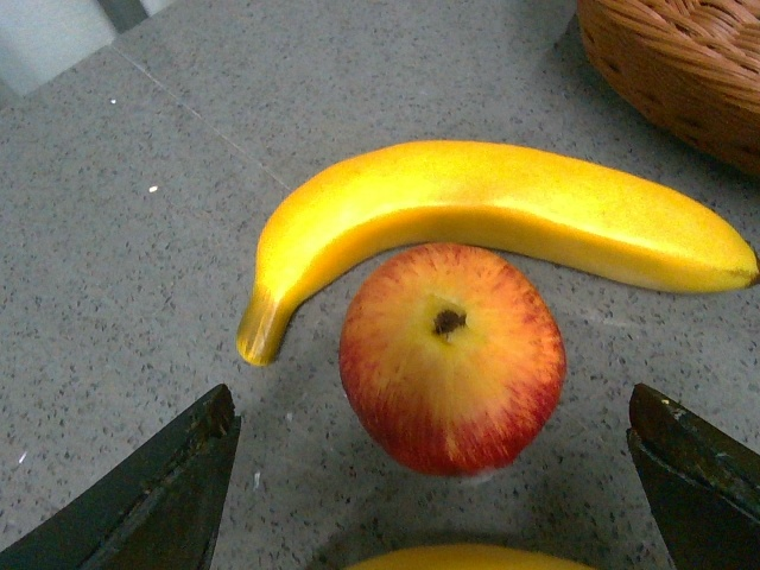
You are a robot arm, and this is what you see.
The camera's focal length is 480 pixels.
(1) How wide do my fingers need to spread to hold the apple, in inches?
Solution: 2.4
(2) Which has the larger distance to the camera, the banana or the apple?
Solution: banana
